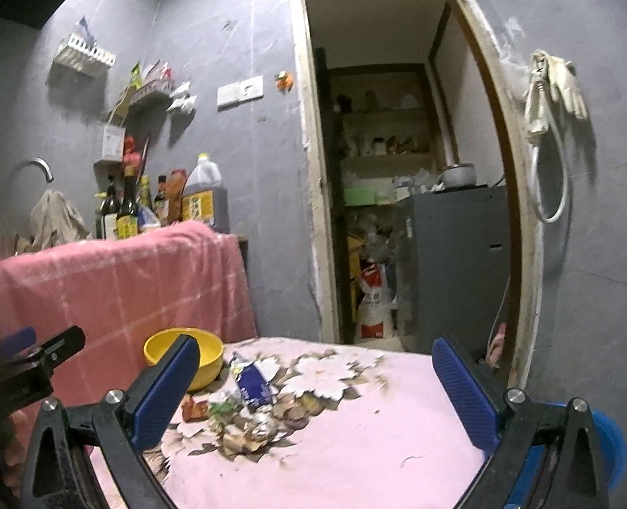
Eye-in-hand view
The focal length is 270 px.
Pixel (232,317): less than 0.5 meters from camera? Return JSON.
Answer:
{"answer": false}
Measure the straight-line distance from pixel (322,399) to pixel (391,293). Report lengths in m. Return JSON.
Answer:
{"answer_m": 1.452}
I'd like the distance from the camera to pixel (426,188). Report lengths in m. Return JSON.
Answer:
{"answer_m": 1.889}
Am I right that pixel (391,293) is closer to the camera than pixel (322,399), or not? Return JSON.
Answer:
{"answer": false}
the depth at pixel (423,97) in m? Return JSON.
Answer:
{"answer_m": 1.774}
